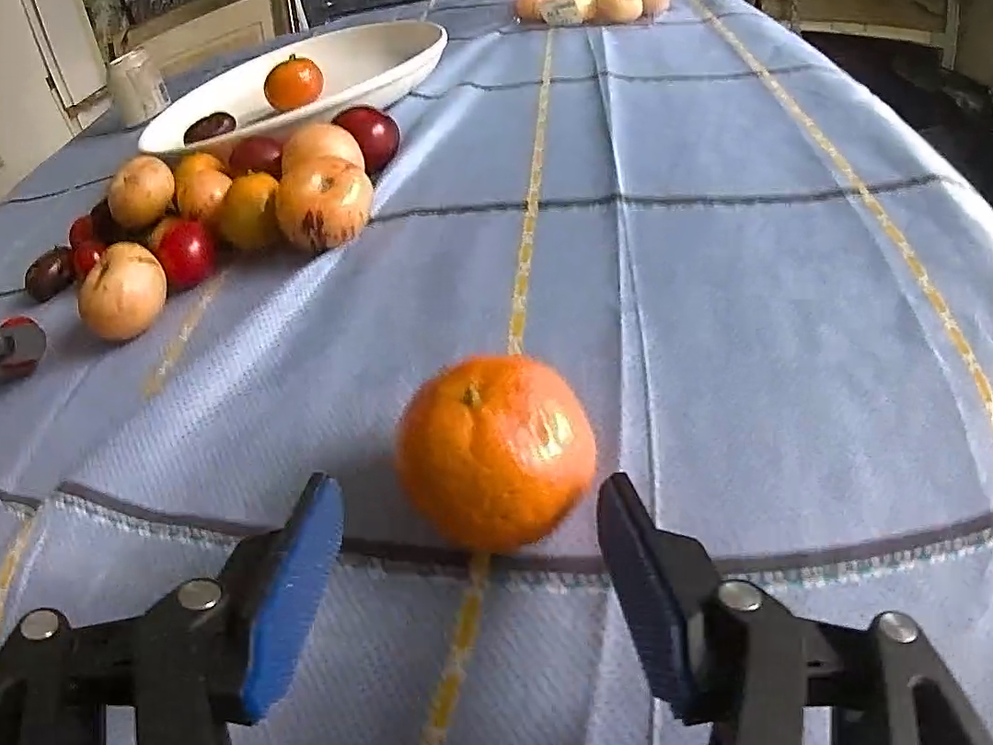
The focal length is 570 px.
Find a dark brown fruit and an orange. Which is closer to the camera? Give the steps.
Dark brown fruit: pixel (49, 273), depth ≈ 28.9 cm
Orange: pixel (493, 444), depth ≈ 11.7 cm
Depths: 11.7 < 28.9
Closer to the camera: orange
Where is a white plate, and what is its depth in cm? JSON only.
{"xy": [396, 49], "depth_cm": 44.7}
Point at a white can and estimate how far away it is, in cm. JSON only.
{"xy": [135, 86], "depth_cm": 53.2}
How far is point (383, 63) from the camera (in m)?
0.451
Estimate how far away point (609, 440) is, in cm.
15.6
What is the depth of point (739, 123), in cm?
27.3
